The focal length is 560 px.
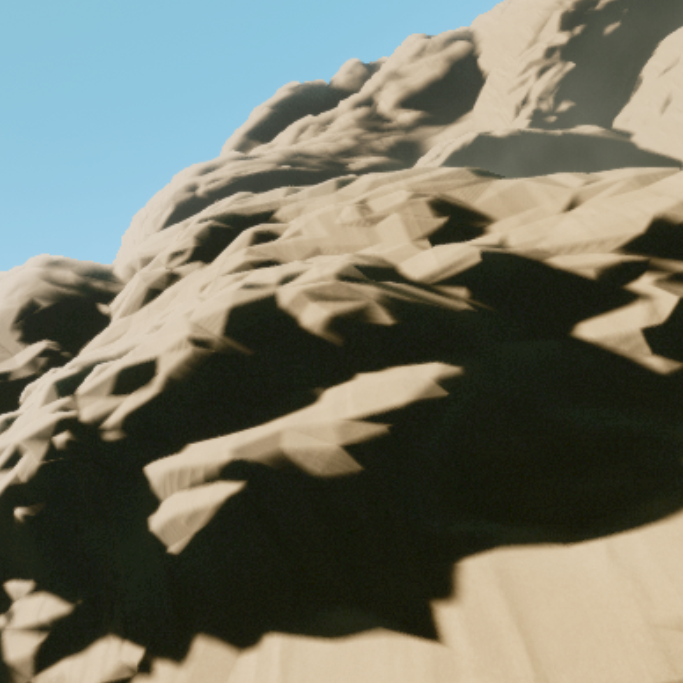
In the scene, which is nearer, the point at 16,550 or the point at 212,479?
the point at 212,479

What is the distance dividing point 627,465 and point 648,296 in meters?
3.57

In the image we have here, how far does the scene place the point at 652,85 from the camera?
56640 millimetres

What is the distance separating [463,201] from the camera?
14902 mm

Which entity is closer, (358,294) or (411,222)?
(358,294)

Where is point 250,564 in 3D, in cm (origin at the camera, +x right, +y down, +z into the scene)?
(-147, 351, 925)

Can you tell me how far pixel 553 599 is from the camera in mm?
6736

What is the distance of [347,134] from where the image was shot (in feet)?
252

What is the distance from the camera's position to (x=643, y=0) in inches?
2495

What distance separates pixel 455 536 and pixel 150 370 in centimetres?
665

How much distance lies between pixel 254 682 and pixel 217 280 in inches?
388

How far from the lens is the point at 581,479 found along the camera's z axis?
27.0ft

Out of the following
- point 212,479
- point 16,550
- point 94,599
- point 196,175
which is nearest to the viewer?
point 212,479

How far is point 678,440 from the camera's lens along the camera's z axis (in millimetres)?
8212

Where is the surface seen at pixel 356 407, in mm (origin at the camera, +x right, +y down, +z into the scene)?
(211, 997, 8954)

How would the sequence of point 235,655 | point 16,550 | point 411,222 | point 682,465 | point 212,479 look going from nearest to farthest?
1. point 682,465
2. point 235,655
3. point 212,479
4. point 16,550
5. point 411,222

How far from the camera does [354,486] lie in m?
8.67

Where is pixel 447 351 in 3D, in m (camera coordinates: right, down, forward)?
(1.81, 0.13, 9.90)

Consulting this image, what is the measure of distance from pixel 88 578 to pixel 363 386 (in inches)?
252

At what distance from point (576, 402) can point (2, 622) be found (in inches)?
429

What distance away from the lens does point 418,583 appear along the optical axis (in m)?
7.82

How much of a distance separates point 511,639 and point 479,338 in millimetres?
4945

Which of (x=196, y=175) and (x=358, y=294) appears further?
(x=196, y=175)
